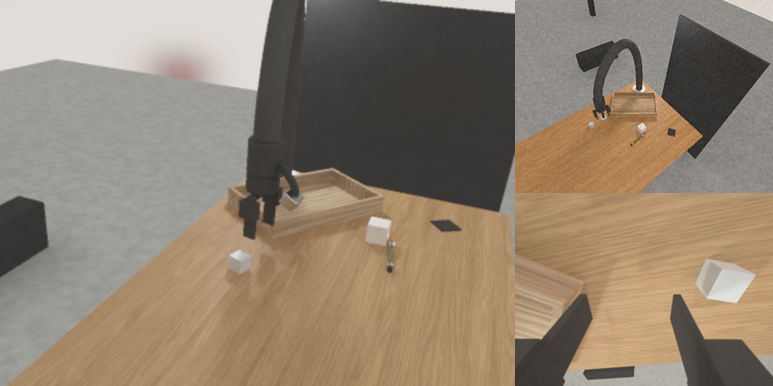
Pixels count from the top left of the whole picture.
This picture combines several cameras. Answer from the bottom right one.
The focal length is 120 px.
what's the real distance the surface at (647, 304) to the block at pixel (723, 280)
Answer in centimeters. Around 7.6 cm
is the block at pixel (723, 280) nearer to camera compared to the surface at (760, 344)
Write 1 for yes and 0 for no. 1
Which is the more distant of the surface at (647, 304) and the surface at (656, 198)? The surface at (647, 304)
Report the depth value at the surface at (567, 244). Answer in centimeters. Around 10.8 cm
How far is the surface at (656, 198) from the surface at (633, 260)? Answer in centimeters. Around 5.1 cm
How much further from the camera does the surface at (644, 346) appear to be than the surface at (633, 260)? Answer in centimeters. Around 6.5 cm
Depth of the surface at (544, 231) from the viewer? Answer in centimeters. Around 10.2 cm
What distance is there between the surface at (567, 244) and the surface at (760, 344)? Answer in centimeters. Around 26.7 cm
